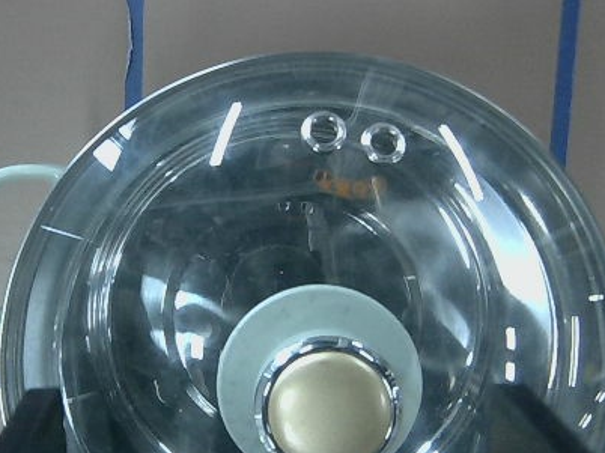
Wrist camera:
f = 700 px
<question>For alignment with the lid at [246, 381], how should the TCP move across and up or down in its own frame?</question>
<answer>left 0.2 inches, then down 0.9 inches</answer>
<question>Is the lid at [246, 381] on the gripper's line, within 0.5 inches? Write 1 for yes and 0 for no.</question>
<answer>0</answer>
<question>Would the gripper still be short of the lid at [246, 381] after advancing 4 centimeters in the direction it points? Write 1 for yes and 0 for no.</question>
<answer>1</answer>
